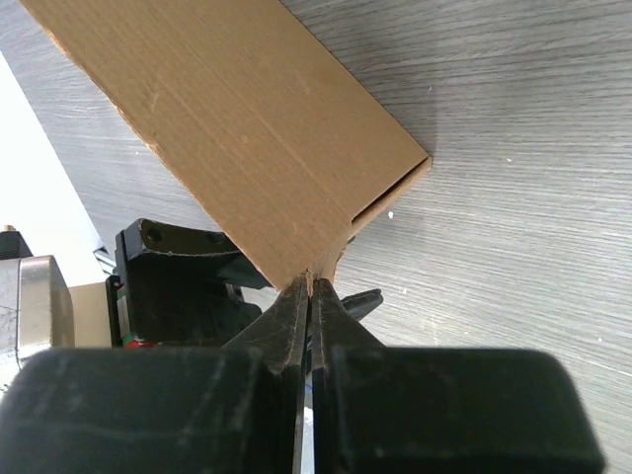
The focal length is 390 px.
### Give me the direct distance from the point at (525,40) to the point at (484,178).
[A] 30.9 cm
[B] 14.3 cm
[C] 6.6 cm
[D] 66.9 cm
C

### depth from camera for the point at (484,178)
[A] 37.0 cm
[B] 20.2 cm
B

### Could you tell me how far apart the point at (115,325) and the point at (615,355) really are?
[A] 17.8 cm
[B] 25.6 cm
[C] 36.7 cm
B

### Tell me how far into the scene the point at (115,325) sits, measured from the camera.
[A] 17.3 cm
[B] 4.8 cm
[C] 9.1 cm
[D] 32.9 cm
A

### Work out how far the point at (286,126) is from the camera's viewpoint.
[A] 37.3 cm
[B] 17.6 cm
B

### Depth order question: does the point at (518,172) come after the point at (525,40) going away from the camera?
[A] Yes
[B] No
A

